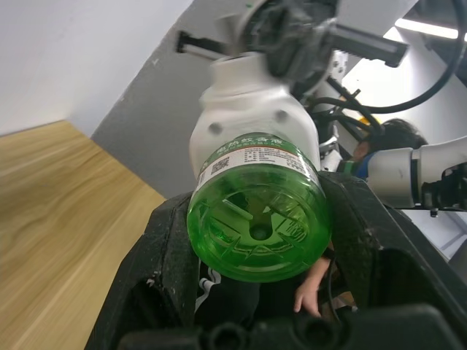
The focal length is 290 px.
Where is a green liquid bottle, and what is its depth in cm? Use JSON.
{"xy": [258, 218], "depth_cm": 8.4}
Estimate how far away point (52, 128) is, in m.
0.459
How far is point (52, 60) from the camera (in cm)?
34.1
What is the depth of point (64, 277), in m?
0.300
